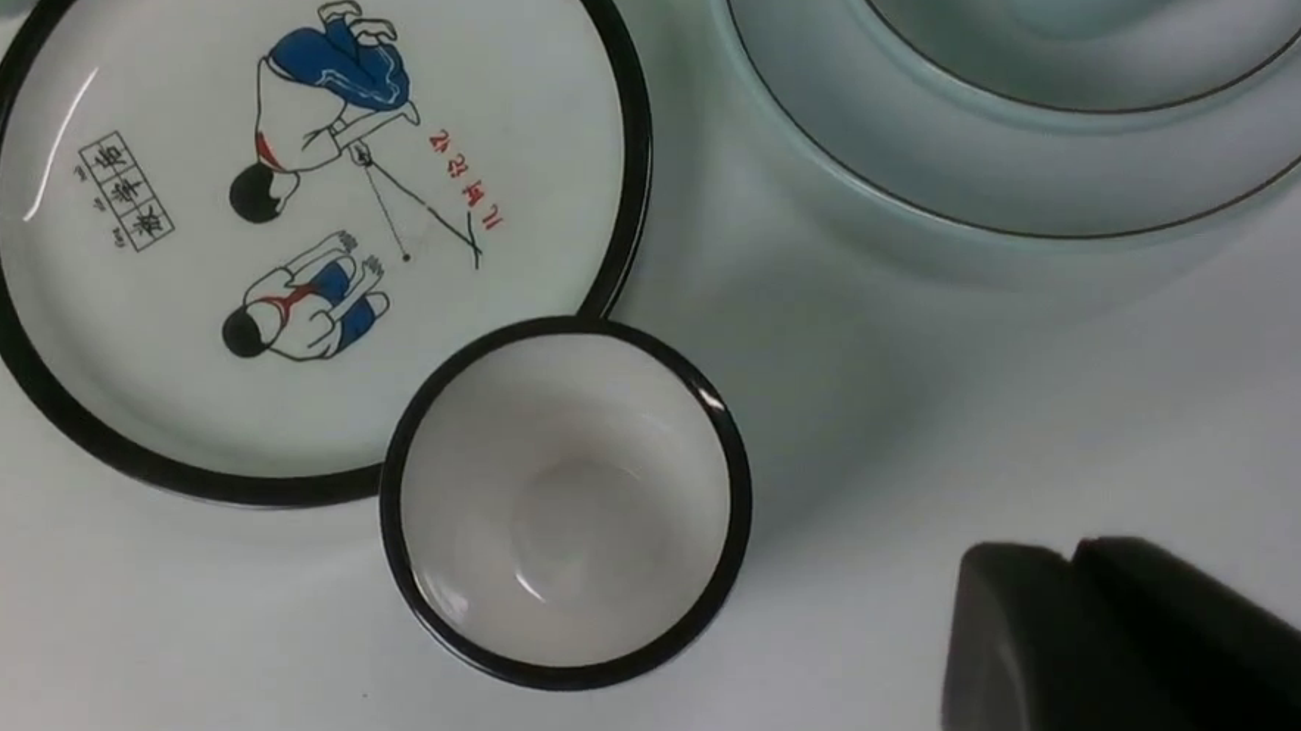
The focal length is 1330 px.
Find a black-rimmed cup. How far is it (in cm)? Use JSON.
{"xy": [564, 503], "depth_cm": 33.2}
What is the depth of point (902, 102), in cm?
36.3
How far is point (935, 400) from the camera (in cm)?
34.9
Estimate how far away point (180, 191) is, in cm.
38.3
